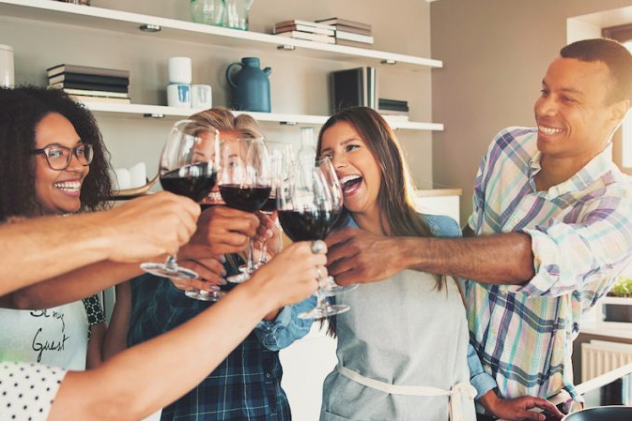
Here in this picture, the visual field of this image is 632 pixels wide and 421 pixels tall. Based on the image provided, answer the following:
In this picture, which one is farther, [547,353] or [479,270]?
[547,353]

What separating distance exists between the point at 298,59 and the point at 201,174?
3158 millimetres

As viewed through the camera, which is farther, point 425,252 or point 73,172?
point 73,172

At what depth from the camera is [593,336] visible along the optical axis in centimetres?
389

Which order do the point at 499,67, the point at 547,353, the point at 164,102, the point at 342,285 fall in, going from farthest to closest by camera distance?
the point at 499,67
the point at 164,102
the point at 547,353
the point at 342,285

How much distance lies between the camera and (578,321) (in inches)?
69.9

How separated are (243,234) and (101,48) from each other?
7.90ft

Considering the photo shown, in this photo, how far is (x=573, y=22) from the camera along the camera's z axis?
13.2 feet

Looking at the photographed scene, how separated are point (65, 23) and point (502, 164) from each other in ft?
7.04

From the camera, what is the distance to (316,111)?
4196 mm

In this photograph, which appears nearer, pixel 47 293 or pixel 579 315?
pixel 47 293

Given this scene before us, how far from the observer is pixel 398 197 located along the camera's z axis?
1765 millimetres

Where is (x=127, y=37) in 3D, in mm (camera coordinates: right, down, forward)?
(-858, -789, 3429)

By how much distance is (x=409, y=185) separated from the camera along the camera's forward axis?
70.8 inches

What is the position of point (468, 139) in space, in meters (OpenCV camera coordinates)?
(0.96, -0.45, 4.55)

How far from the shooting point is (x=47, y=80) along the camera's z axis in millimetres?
3133

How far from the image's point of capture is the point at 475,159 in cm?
450

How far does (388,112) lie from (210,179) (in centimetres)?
328

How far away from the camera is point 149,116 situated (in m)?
3.47

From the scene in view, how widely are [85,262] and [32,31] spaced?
101 inches

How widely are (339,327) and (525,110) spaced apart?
2918mm

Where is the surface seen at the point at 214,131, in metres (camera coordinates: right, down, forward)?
(-0.15, -0.12, 1.10)

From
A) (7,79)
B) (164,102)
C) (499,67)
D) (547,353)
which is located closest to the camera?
(547,353)
